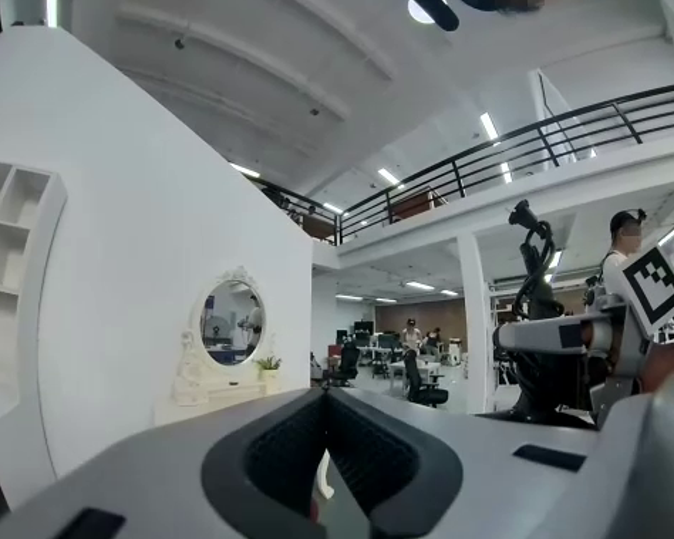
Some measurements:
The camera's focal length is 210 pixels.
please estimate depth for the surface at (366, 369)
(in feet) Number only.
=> 18.6
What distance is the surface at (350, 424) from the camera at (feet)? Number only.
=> 0.3
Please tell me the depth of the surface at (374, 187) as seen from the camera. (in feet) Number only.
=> 19.5
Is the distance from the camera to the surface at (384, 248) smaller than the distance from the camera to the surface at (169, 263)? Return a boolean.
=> False
